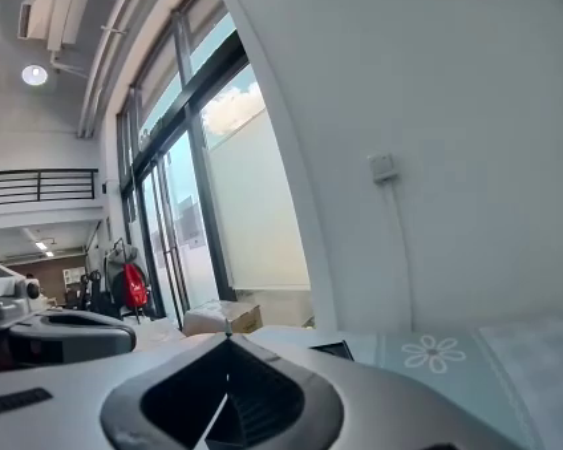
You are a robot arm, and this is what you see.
Prompt: Do you think point (215, 140) or point (96, 282) is closer to the camera?
1. point (215, 140) 2. point (96, 282)
Response: 1

Prompt: Give me the range from the camera to point (210, 276).
1. 2.9 m 2. 1.7 m
Response: 2

Prompt: whats closer to the camera point (97, 345) or point (148, 132)
1. point (97, 345) 2. point (148, 132)
Response: 1

Prompt: Point (318, 309) — depth?
1. 0.5 m 2. 0.2 m 3. 0.8 m 4. 0.3 m
Response: 3

Prompt: Compute the norm of the vector from point (210, 276) to point (96, 282).
1. 1.9 m 2. 0.9 m
Response: 1

